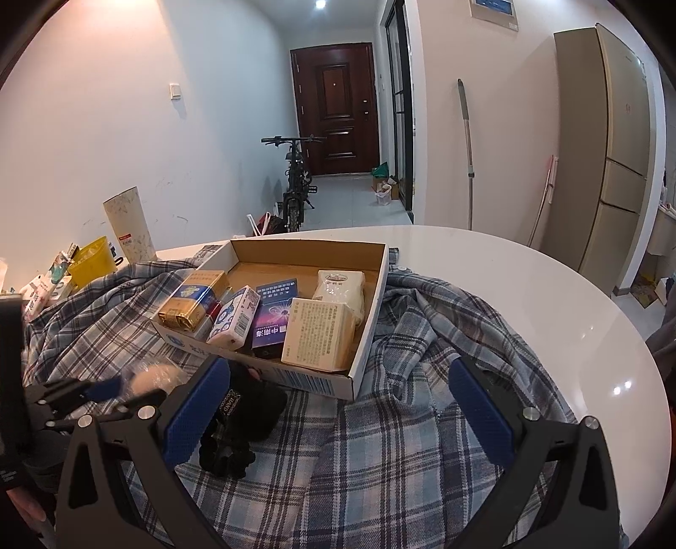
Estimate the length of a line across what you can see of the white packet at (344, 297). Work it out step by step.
Actual size ≈ 5.2 cm
Edges: (312, 296), (363, 298)
Apparent size = sqrt((363 - 312)^2 + (298 - 296)^2) = 51 px
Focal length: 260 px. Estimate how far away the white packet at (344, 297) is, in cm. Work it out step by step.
Depth = focal length * actual size / apparent size = 260 * 5.2 / 51 = 26.5 cm
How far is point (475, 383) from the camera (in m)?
0.081
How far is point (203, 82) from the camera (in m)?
1.060
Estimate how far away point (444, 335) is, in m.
0.224
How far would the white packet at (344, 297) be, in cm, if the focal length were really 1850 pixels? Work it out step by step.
Depth = focal length * actual size / apparent size = 1850 * 5.2 / 51 = 188.6 cm
